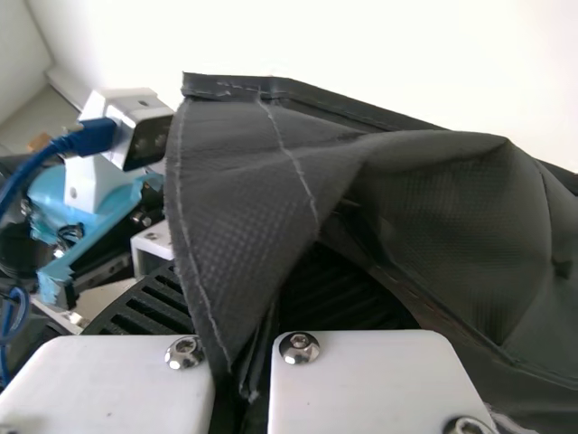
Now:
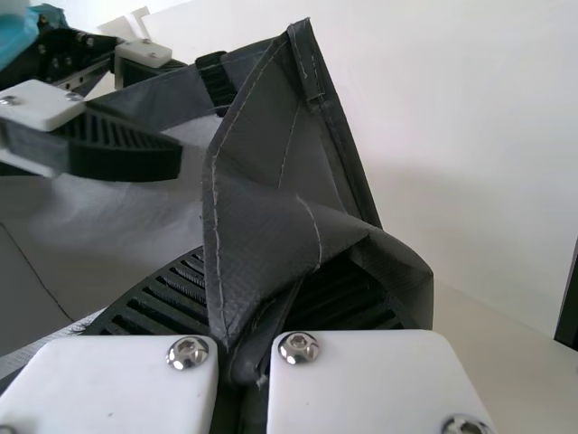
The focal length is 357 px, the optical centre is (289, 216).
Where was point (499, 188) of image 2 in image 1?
out of view
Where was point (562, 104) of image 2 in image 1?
out of view
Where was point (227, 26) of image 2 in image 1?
[372, 40]
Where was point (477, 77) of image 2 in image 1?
out of view
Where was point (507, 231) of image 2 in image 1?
out of view
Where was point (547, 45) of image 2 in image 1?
out of view
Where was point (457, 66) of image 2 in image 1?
out of view
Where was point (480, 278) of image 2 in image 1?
out of view
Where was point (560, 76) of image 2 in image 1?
out of view
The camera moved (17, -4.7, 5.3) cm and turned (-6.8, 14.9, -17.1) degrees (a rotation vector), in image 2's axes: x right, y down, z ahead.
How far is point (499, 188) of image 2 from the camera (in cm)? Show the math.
Match in image 1: out of view, so can't triangulate
Depth ≈ 32.8 cm
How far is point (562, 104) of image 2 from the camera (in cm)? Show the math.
Match in image 1: out of view, so can't triangulate
Depth ≈ 24.8 cm
